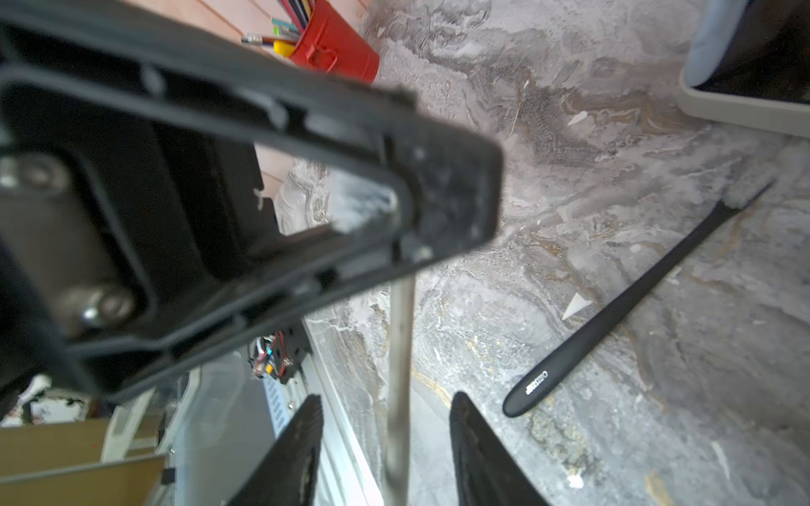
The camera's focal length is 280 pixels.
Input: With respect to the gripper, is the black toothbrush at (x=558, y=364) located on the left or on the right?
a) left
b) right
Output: b) right
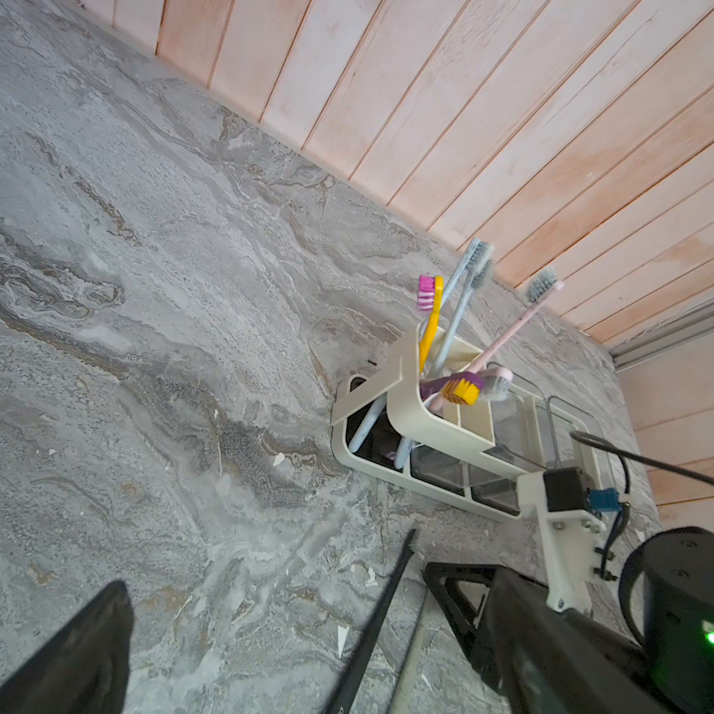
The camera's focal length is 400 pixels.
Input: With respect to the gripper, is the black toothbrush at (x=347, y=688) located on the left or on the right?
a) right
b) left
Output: a) right
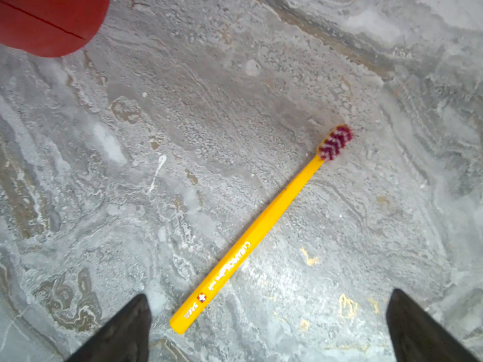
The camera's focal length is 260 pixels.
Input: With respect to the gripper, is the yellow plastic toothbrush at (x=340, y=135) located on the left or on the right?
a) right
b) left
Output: a) right
